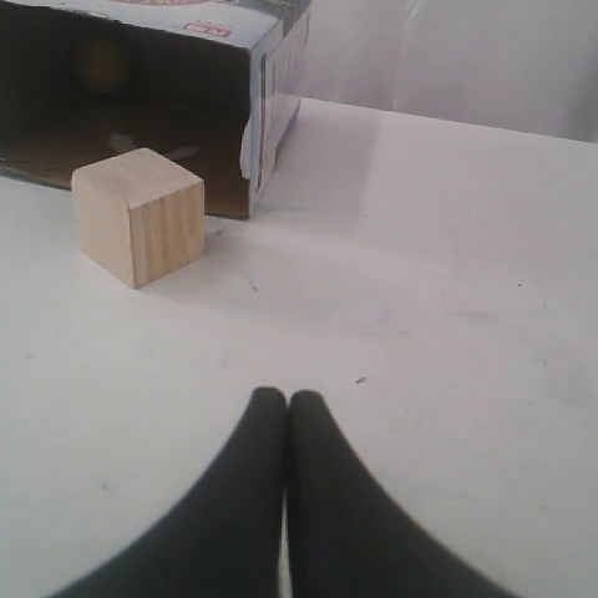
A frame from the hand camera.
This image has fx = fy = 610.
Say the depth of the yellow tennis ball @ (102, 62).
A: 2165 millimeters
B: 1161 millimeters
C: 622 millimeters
C
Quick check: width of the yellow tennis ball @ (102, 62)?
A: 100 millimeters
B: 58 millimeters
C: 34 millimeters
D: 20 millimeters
B
